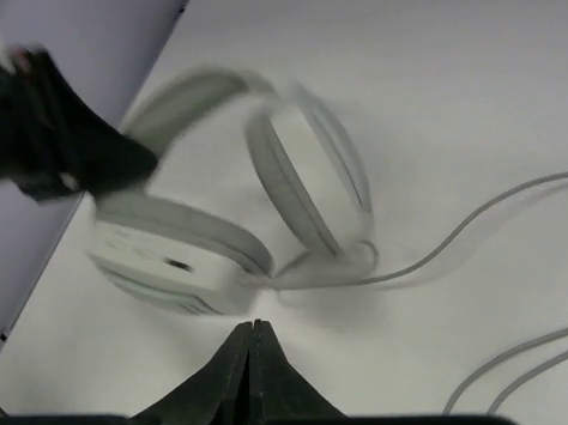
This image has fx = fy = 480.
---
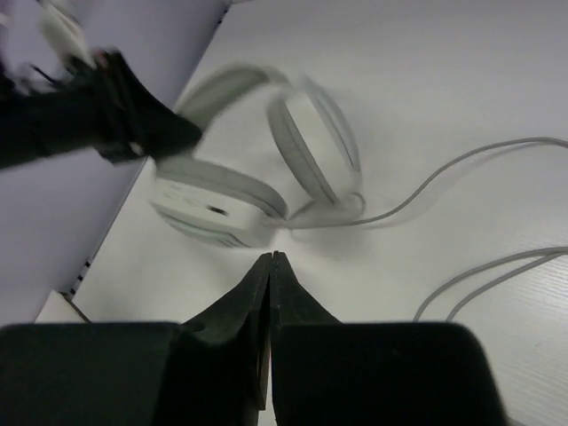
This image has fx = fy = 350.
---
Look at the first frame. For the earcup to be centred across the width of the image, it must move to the right.
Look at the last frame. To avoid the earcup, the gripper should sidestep right.
